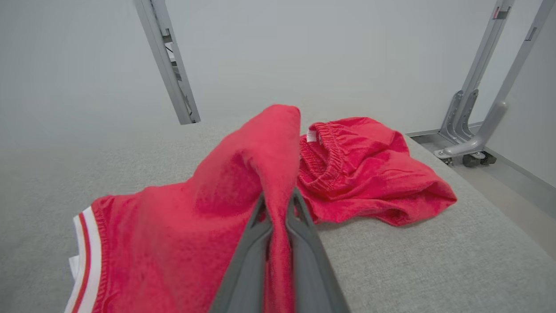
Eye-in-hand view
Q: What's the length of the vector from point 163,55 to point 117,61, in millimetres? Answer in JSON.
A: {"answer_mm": 120}
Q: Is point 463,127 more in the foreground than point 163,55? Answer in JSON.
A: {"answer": false}
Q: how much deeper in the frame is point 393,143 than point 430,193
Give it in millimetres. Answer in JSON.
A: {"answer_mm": 60}
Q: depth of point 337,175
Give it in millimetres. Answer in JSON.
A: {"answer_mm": 208}
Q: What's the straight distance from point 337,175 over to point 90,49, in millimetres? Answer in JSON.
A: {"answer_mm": 705}
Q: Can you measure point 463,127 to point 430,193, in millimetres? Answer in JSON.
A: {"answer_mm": 941}
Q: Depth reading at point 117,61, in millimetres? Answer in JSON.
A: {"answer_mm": 587}
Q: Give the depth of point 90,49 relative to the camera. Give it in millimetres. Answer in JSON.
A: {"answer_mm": 559}
